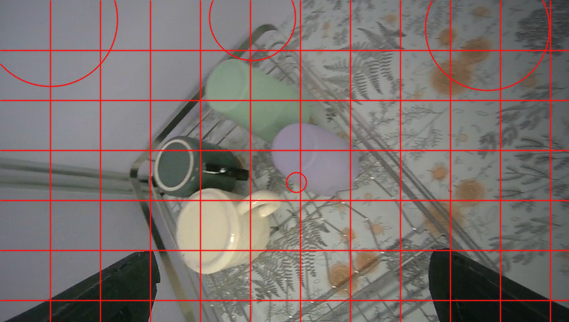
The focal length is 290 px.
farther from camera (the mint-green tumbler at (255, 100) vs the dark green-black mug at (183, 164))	the dark green-black mug
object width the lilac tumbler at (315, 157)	6.6 centimeters
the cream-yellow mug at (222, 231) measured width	12.2 centimeters
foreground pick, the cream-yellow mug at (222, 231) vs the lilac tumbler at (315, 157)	the lilac tumbler
